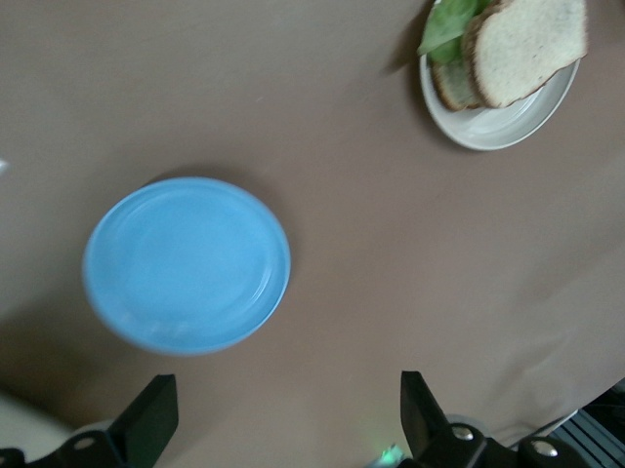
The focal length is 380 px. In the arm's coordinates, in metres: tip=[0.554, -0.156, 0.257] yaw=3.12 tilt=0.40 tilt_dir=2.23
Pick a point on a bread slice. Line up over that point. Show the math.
Bread slice: pixel (520, 41)
Going straight down, the gripper lands at: (241, 208)
Offset right in the image ~ 0.279 m
Offset up in the image ~ 0.154 m
Image right, in the arm's axes = (cos(yaw), sin(yaw)) = (cos(3.12), sin(3.12)) = (-1.000, 0.022)
Image up, in the arm's axes = (-sin(yaw), cos(yaw)) = (-0.022, -1.000)
Move = offset right * image right + offset up * image up = 0.279 * (-1.000, 0.022) + 0.154 * (-0.022, -1.000) = (-0.282, -0.148) m
Goal = tip + move = (0.554, -0.156) + (-0.282, -0.148) = (0.272, -0.304) m
Length of the move = sqrt((-0.282)**2 + (-0.148)**2) = 0.318 m
Lined up already (within 0.02 m)? 0.318 >= 0.02, so no
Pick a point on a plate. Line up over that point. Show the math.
Plate: pixel (187, 258)
Going straight down, the gripper lands at: (241, 208)
Offset right in the image ~ -0.060 m
Offset up in the image ~ -0.051 m
Image right, in the arm's axes = (cos(yaw), sin(yaw)) = (cos(3.12), sin(3.12)) = (-1.000, 0.022)
Image up, in the arm's axes = (-sin(yaw), cos(yaw)) = (-0.022, -1.000)
Move = offset right * image right + offset up * image up = -0.060 * (-1.000, 0.022) + (-0.051) * (-0.022, -1.000) = (0.061, 0.050) m
Goal = tip + move = (0.554, -0.156) + (0.061, 0.050) = (0.615, -0.106) m
Length of the move = sqrt(0.061**2 + 0.050**2) = 0.079 m
Lined up already (within 0.02 m)? 0.079 >= 0.02, so no
